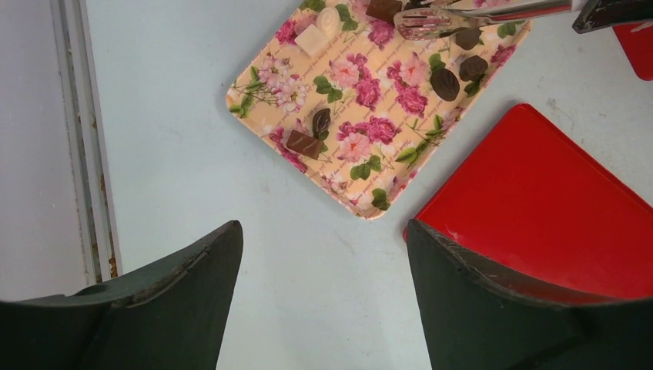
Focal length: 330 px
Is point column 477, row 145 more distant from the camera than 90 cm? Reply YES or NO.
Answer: NO
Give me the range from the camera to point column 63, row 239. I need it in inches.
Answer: Approximately 15 in
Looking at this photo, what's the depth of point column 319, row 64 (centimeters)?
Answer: Approximately 37 cm
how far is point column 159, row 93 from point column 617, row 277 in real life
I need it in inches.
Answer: Approximately 21 in
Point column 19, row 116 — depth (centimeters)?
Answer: Approximately 36 cm
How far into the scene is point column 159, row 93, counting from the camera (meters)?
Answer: Approximately 0.37 m
